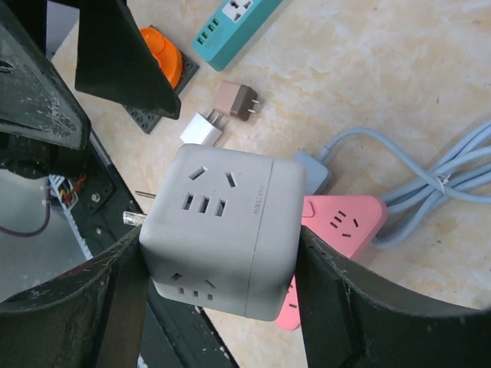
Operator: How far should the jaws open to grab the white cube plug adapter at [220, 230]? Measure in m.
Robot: 0.054 m.
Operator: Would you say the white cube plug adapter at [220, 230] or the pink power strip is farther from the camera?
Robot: The pink power strip.
